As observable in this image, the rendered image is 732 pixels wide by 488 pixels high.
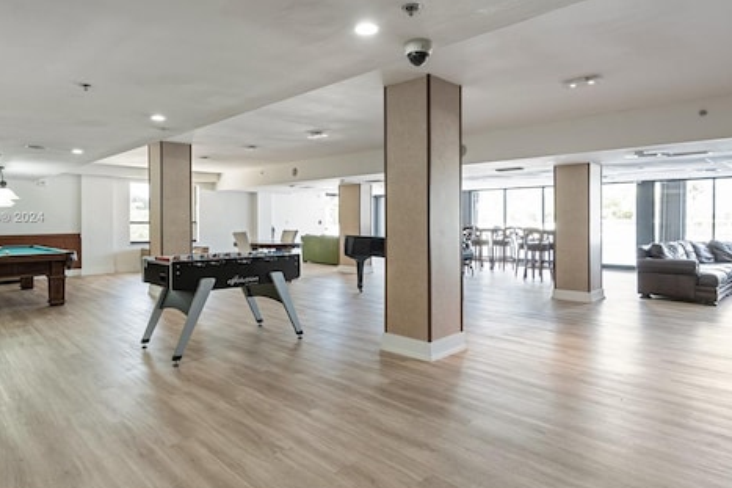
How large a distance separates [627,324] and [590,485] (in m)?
4.14

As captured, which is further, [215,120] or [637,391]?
[215,120]

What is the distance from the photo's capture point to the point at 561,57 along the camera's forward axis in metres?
3.75

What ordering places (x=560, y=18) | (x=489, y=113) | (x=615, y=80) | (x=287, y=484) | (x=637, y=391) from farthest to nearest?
(x=489, y=113) > (x=615, y=80) > (x=637, y=391) > (x=560, y=18) > (x=287, y=484)

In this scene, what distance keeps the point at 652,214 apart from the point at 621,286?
3.47 meters

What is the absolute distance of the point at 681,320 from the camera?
612cm

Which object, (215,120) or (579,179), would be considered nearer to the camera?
(215,120)

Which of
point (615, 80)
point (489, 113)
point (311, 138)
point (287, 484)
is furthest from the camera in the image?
point (311, 138)

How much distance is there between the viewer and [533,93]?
15.8ft

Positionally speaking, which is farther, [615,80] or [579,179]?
[579,179]

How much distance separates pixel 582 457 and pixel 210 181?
11.8 m

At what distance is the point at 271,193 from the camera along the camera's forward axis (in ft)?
47.7

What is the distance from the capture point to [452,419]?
305 centimetres

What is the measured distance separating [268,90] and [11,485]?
3.12 meters

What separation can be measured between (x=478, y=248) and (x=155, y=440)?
11726mm

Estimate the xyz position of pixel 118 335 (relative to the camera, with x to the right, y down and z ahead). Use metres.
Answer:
(-2.73, 0.99, 5.10)

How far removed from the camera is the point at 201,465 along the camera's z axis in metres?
2.45

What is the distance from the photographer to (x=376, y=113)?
5.76 m

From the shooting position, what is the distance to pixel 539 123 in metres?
6.37

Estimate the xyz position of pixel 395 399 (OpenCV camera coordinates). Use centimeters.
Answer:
(20, 108, 337)

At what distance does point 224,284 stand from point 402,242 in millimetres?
1818

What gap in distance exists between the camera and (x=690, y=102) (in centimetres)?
528

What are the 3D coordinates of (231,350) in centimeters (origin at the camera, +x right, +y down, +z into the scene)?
(-131, 102, 454)
